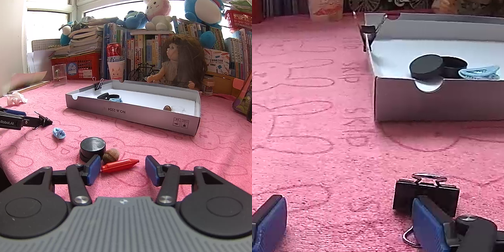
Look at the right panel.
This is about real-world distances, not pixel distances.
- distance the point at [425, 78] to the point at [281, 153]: 0.16 m
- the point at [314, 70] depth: 0.35 m
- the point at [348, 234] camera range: 0.16 m
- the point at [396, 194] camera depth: 0.17 m
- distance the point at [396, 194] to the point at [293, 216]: 0.05 m
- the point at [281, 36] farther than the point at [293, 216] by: 0.30 m
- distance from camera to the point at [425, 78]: 0.31 m
